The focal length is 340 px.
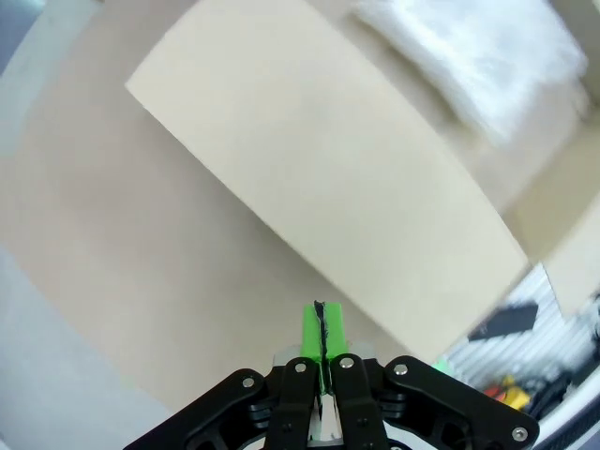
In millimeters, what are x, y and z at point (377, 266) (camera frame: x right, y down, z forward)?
(54, 19, 246)

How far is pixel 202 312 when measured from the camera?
37.9cm

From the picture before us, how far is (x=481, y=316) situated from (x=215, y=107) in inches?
10.69

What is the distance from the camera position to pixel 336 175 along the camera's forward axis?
0.747ft

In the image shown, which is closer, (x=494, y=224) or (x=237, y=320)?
(x=494, y=224)

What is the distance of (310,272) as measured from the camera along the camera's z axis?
36.6 centimetres

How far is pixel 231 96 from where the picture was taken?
20.9 centimetres

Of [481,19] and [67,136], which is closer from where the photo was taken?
[481,19]

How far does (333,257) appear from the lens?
9.51 inches

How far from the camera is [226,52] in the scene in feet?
0.661

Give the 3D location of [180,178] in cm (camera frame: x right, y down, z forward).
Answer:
(-13.0, -6.5, 33.3)

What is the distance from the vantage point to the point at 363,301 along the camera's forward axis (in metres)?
0.252

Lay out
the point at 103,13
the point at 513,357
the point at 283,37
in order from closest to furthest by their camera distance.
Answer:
1. the point at 283,37
2. the point at 103,13
3. the point at 513,357

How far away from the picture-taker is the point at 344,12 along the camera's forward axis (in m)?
0.280

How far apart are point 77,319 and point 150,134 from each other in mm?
276

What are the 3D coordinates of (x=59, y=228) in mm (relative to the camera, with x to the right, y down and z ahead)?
(-308, -16, 347)

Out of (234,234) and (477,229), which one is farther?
(234,234)

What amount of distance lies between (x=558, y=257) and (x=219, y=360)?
394 millimetres

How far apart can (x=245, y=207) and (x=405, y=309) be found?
18.8 cm

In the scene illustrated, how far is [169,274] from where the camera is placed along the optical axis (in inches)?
14.34

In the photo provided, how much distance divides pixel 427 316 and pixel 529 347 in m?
0.497

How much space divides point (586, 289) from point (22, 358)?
3.200 ft

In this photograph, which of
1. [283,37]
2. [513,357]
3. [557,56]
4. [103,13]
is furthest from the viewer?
[513,357]
